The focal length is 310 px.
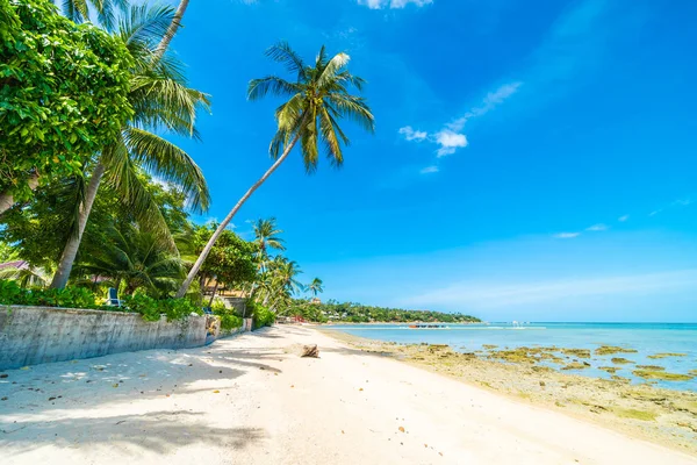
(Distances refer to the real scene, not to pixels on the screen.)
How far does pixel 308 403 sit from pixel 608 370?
16087 millimetres

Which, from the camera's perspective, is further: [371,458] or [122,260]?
[122,260]

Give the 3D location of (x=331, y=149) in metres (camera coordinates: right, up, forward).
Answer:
(-0.75, 3.70, 13.65)

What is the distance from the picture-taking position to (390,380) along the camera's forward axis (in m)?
7.93

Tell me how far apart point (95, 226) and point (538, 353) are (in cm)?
2589

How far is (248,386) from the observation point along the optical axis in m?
5.29

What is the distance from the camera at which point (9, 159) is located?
3.76 m

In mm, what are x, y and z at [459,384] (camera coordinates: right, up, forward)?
(3242, -4430, 8961)

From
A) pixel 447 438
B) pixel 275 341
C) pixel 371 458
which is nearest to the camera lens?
pixel 371 458

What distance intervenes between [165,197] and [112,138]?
13656 millimetres

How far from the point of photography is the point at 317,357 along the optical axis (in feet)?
34.2

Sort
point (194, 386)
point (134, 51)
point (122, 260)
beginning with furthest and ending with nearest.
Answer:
point (122, 260) > point (134, 51) > point (194, 386)

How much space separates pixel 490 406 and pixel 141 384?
21.8ft

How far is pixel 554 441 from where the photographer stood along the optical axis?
15.7ft

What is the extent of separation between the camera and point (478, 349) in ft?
82.2

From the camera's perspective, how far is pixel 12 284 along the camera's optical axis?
16.1 ft

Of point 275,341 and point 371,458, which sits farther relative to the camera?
point 275,341

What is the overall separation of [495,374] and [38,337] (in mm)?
14142

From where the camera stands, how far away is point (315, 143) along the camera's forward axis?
13531mm

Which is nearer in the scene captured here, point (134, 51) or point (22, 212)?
point (134, 51)

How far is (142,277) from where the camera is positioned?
1325cm

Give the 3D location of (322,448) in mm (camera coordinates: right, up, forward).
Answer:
(-274, -2260, 3217)

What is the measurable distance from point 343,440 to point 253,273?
51.9 feet
